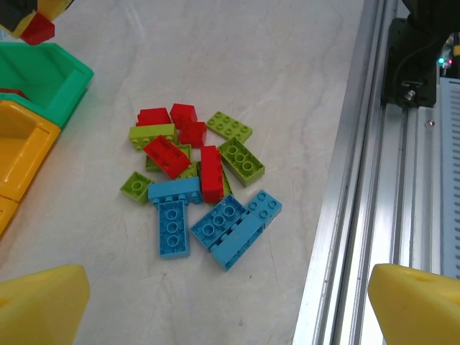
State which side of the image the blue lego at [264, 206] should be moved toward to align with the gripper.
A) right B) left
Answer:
B)
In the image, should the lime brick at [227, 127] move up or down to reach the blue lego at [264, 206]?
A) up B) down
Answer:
B)
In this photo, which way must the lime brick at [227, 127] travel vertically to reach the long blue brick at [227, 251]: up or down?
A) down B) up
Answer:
A)
